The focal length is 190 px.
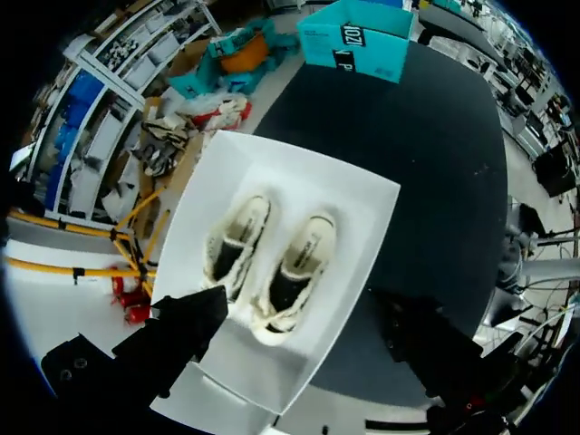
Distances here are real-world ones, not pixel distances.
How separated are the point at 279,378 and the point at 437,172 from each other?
0.528m

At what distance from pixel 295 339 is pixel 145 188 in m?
1.924

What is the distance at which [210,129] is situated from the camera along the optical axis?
4.303 feet

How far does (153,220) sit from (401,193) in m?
1.931

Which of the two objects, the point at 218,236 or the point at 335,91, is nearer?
the point at 218,236

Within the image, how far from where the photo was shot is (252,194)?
366 mm

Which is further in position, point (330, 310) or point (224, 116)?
point (224, 116)

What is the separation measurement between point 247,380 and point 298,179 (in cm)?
39.1

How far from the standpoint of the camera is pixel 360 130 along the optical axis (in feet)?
1.229

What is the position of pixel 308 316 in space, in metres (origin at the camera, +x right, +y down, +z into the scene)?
(0.025, 0.178, 0.335)

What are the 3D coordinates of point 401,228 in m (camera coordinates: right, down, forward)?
(0.201, 0.011, 0.326)

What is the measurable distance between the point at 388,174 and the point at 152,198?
6.182ft

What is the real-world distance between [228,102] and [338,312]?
162.6cm

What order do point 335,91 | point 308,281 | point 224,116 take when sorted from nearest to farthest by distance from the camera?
1. point 308,281
2. point 335,91
3. point 224,116

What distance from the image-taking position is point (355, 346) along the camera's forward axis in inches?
12.00

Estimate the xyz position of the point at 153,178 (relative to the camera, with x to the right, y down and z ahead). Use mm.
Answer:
(-1423, -445, 1505)

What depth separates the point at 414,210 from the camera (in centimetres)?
32.4

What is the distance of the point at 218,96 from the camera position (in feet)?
4.128

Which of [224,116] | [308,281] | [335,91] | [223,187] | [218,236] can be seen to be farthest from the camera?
[224,116]

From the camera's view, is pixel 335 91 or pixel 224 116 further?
pixel 224 116

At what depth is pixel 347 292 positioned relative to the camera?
12.41 inches

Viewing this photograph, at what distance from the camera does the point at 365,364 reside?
292 millimetres

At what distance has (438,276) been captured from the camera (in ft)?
0.957
